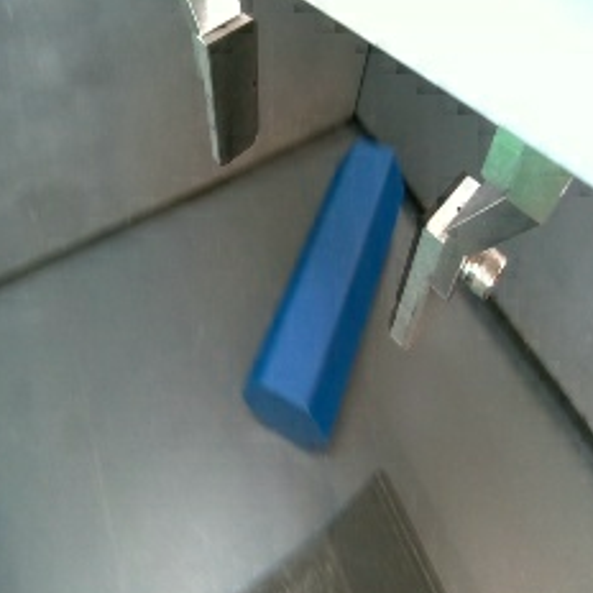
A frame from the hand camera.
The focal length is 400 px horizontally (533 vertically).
How far is the surface at (284, 535) from me, looking through this camera? Roughly is fine.
Answer: 21 cm.
The surface at (42, 469): less than 9 cm from camera?
Answer: No.
Please give distance of the surface at (430, 259) from the surface at (42, 469). Roughly is fine.
Answer: 23 cm.
